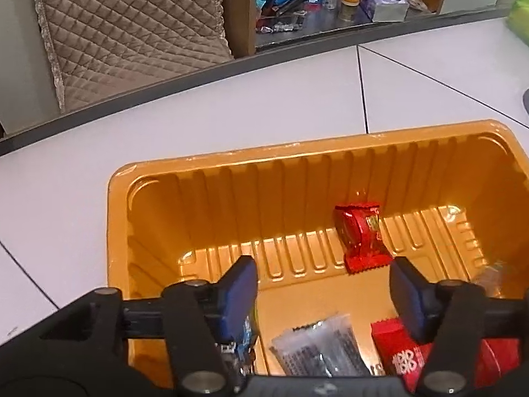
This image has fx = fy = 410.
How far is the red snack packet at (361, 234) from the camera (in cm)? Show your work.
Real size ≈ 4.5 cm
Opposite edges: (354, 204), (370, 268)
Apparent size = √((370 - 354)² + (268 - 204)²) = 66 px
Distance = focal length × real size / apparent size = 410 × 4.5 / 66 = 28.0 cm
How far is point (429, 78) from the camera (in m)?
0.421
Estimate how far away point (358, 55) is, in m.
0.429
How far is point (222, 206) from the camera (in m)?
0.249
